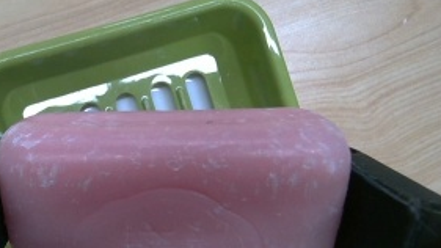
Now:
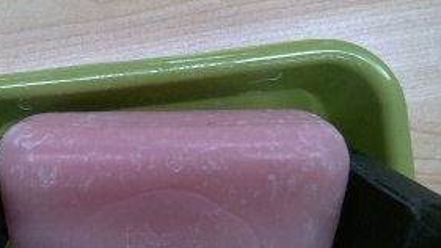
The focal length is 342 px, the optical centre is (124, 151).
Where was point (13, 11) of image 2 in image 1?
out of view
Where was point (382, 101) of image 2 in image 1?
[257, 25]
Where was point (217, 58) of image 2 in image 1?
[150, 15]
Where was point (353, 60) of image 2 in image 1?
[234, 2]
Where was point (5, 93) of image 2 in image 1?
[13, 62]
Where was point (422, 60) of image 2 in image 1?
[291, 4]
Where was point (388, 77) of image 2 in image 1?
[257, 10]
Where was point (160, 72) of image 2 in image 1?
[115, 30]
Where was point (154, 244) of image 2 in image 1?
moved
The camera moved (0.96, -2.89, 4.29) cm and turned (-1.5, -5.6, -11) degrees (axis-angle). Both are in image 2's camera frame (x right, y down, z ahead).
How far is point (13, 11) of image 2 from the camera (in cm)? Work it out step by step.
Match in image 1: out of view, so can't triangulate
Depth by eye ≈ 12.8 cm
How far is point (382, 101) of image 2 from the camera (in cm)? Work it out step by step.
Match in image 1: (257, 25)
Lens distortion: small
With the camera's turn undone = (257, 25) rotated by (1.5, 5.6, 11) degrees = (323, 41)
Parallax in y = 41 - 101 = -60 px
Pixels from centre = 41 - 151 = -110 px
Depth = (focal length * move down - pixels from centre * move ahead) / parallax = (342 * (-2.89) - (-110) * 4.29) / (-60) = (-988.38 - (-471.9)) / (-60) = -516.48 / (-60) = 8.6 cm
